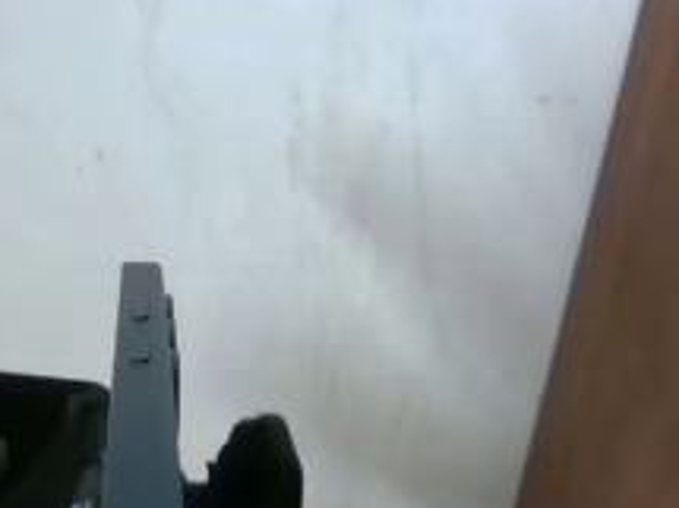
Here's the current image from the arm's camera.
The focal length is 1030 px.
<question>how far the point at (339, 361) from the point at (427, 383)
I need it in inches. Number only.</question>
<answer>2.6</answer>
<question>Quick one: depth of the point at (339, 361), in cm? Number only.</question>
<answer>56.1</answer>
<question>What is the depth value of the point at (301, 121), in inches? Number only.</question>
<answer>17.4</answer>
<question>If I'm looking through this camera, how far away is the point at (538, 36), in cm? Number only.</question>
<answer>45.7</answer>
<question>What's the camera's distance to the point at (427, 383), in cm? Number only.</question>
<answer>60.1</answer>
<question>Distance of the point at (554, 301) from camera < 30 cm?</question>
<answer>No</answer>
